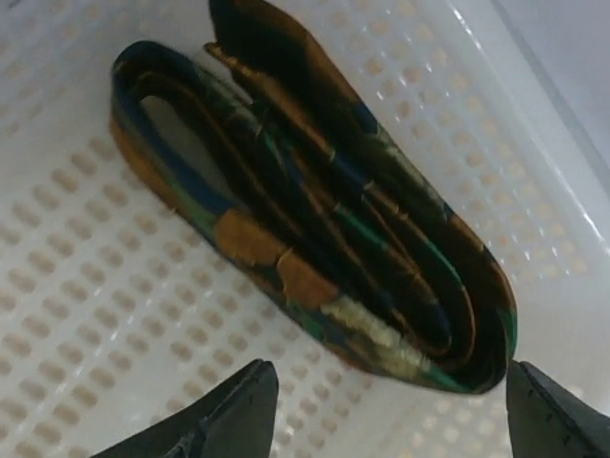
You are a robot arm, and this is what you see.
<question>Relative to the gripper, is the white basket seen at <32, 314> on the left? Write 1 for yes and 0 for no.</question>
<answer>1</answer>
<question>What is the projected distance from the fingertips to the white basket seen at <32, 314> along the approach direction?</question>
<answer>Something like 5.5 centimeters.</answer>
